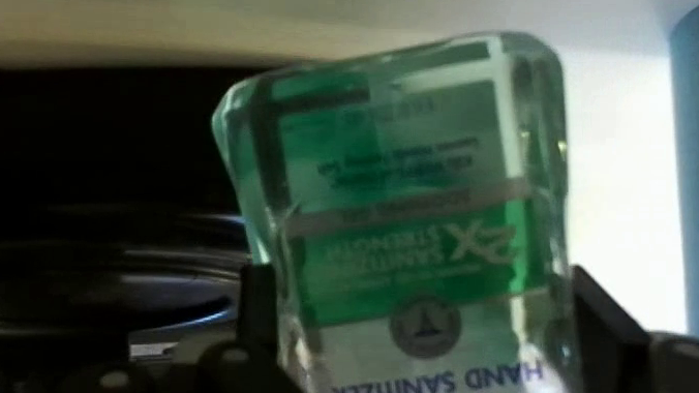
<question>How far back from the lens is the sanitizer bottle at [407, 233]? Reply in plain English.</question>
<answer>In camera coordinates, the sanitizer bottle at [407, 233] has a depth of 5.8 inches.</answer>
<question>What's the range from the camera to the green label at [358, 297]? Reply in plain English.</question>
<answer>The z-distance from the camera to the green label at [358, 297] is 5.8 inches.</answer>
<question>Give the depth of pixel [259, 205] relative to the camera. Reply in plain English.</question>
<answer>The distance from the camera to pixel [259, 205] comes out to 5.9 inches.</answer>
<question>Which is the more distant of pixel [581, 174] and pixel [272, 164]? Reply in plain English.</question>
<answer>Comparing pixel [581, 174] with pixel [272, 164], the object at greater depth is pixel [581, 174].</answer>
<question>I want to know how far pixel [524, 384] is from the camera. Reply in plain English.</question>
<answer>Pixel [524, 384] has a depth from the camera of 5.8 inches.</answer>
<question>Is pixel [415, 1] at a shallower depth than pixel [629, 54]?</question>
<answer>yes</answer>
